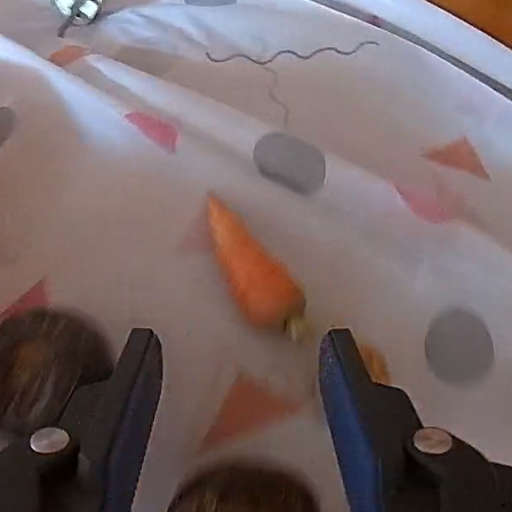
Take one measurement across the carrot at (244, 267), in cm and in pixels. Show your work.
Physical size ≈ 1.8 cm
Opposite edges: (226, 282), (265, 250)
Apparent size = √((265 - 226)² + (282 - 250)²) = 50 px
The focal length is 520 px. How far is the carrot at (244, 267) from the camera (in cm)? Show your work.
Depth = focal length · physical size / apparent size = 520 · 1.8 / 50 = 18.7 cm
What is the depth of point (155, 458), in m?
0.151
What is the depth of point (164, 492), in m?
0.145
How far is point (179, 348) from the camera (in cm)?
17.2
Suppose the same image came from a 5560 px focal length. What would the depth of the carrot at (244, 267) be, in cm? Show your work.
Depth = focal length · physical size / apparent size = 5560 · 1.8 / 50 = 200.2 cm
